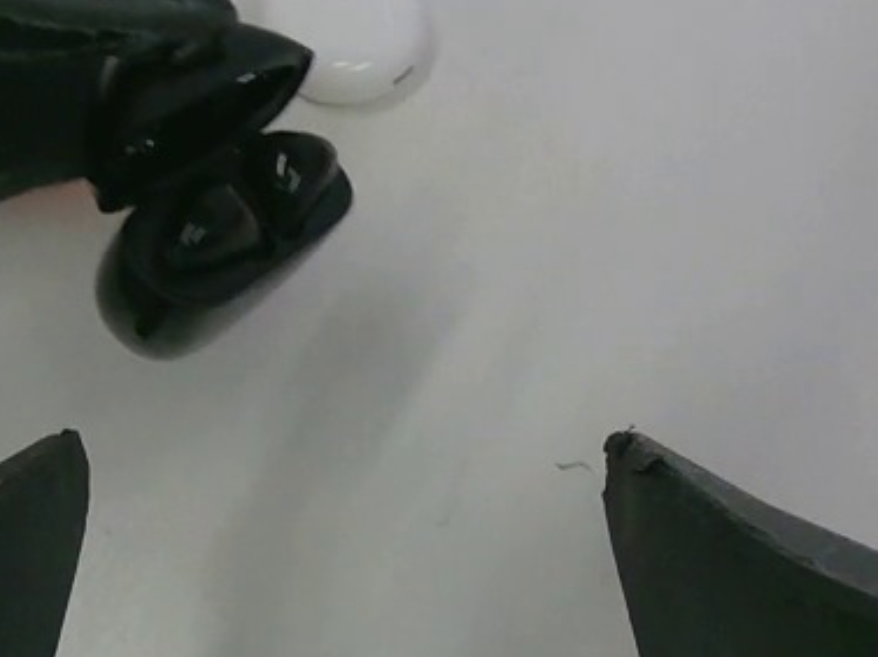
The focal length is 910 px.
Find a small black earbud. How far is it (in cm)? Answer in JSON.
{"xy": [220, 234], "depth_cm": 13.4}
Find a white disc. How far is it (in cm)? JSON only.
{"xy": [338, 1], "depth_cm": 25.4}
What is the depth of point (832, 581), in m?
0.086
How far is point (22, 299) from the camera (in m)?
0.235
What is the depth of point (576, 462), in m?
0.238
